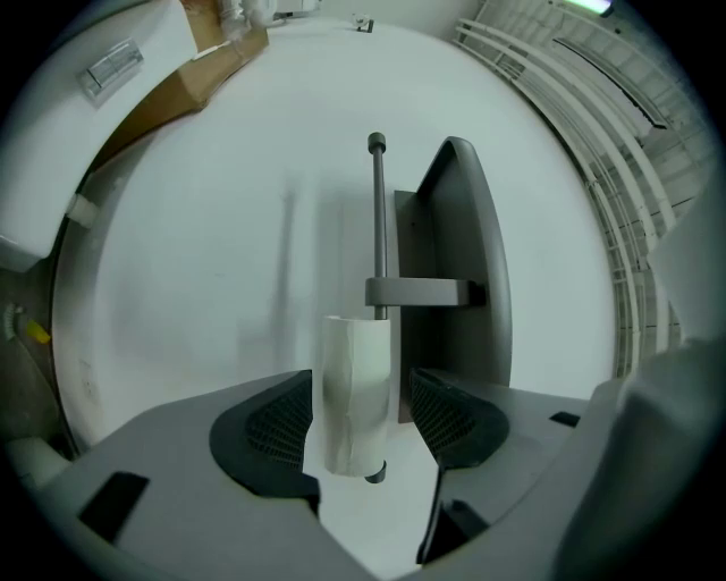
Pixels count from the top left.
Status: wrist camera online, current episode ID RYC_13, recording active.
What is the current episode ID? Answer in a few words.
RYC_13

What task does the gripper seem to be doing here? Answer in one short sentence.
It seems to be taking a nearly used-up paper roll off a wall holder or putting one on.

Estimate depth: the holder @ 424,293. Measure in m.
I'd say 0.102 metres.

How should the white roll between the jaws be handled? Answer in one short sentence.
Grip it gently so it doesn't get crushed, and slide it along the bar.

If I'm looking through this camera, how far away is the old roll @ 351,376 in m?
Maybe 0.069 metres.

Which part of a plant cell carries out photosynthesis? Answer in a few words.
The chloroplast

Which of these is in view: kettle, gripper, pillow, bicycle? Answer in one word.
Gripper

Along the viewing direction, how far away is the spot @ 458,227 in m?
0.132 metres or so.

